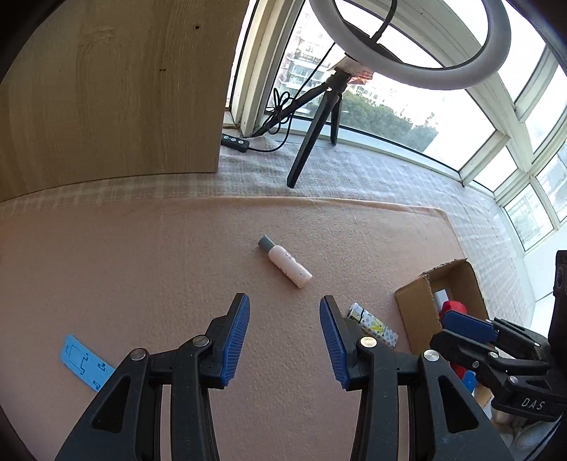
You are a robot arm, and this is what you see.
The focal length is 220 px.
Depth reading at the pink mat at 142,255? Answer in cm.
Roughly 20.8 centimeters from the viewpoint.

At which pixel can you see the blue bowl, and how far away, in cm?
There isn't a blue bowl in this view.

